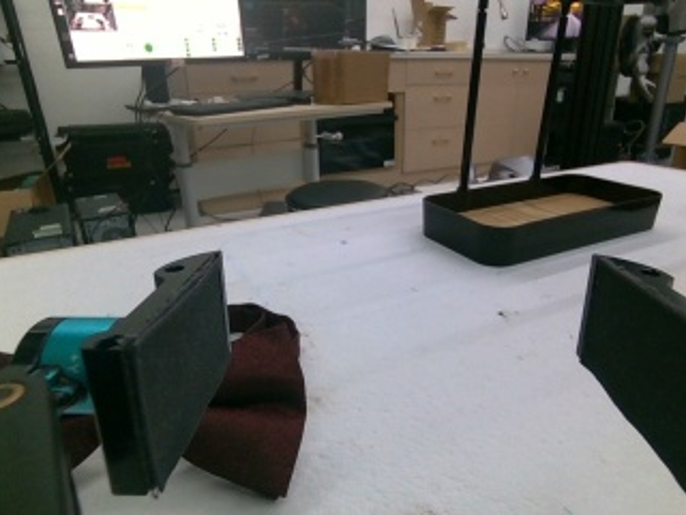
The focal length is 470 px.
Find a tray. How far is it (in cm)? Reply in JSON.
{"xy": [567, 217], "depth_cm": 34.5}
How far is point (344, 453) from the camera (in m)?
0.17
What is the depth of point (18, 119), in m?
2.29
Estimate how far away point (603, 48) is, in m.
2.38
